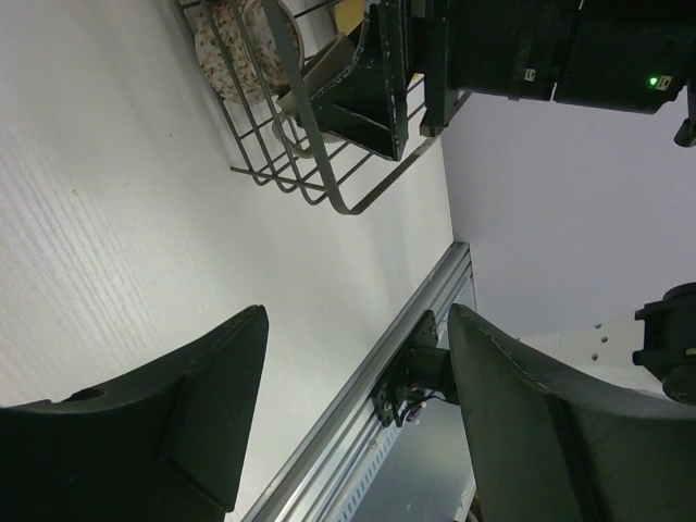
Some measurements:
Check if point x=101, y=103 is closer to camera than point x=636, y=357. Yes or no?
yes
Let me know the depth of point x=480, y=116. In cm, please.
I'd say 71.3 cm.
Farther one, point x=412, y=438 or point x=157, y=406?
Point x=412, y=438 is further.
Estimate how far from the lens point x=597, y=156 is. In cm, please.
I'd estimate 65.1 cm.
